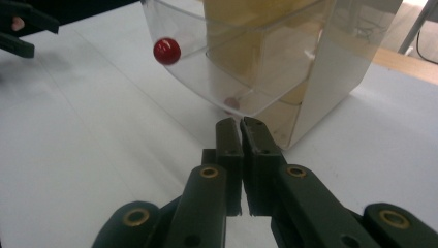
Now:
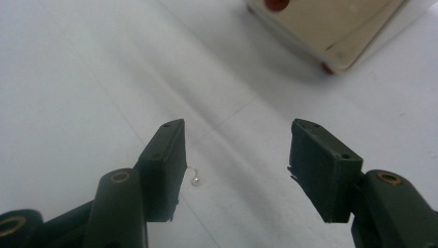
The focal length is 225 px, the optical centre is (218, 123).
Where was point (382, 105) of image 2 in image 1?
[321, 169]
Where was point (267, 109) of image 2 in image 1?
hidden
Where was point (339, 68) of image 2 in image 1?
[283, 146]
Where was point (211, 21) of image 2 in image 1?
[195, 116]
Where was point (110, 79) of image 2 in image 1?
[122, 165]
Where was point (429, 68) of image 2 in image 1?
[354, 138]
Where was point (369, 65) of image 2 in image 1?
[310, 139]
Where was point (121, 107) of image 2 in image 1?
[129, 186]
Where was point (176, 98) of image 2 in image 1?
[169, 176]
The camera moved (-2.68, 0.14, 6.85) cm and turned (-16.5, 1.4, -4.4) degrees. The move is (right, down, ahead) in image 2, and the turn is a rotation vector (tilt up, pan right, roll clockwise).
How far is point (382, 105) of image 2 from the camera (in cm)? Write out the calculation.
Same point in image 1: (321, 169)
Lens distortion: small
Without the rotation = (321, 169) rotated by (16.5, -1.4, 4.4) degrees = (311, 111)
Disparity in x = 311 - 382 = -71 px
Pixels from centre = 311 - 218 = 93 px
Depth = (focal length * move right - pixels from centre * move ahead) / disparity = (225 * (-2.68) - 93 * 6.85) / (-71) = (-603 - 637.05) / (-71) = -1240.05 / (-71) = 17.5 cm
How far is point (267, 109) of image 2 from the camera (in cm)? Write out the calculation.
Same point in image 1: hidden, so can't triangulate
Estimated depth: about 17.0 cm
